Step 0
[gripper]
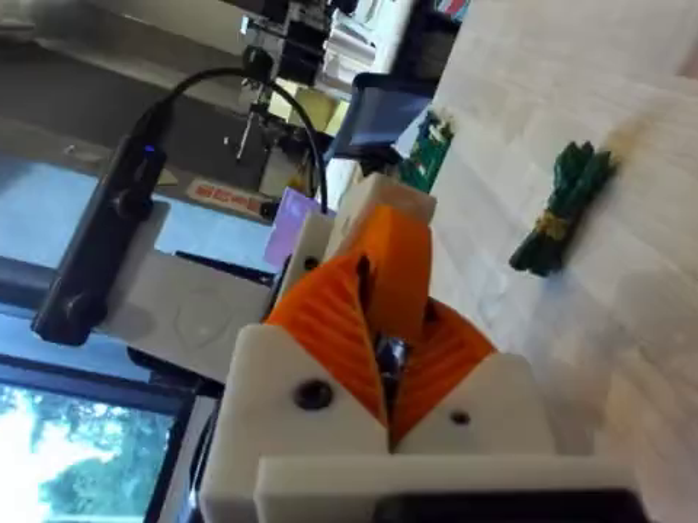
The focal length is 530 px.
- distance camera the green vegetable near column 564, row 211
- Roughly 36.1 centimeters
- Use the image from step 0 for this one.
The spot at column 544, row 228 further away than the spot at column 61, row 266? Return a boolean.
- True
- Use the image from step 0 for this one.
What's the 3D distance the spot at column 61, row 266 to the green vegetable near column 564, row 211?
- Roughly 31.7 centimeters
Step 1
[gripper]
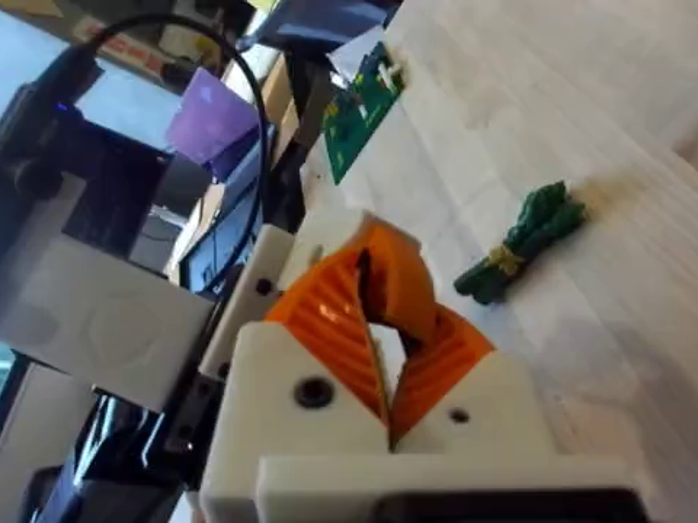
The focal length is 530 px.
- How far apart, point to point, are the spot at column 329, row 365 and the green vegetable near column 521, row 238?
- Roughly 22.8 centimeters
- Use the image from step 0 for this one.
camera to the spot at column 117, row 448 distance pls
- Roughly 333.5 centimeters
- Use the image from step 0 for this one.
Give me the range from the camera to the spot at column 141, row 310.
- Roughly 31.0 centimeters
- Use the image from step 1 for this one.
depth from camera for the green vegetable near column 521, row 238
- Roughly 34.5 centimeters
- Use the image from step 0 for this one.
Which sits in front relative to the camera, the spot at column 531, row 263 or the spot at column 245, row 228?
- The spot at column 531, row 263
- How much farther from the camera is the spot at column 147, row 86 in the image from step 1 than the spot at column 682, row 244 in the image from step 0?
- 292.7 centimeters
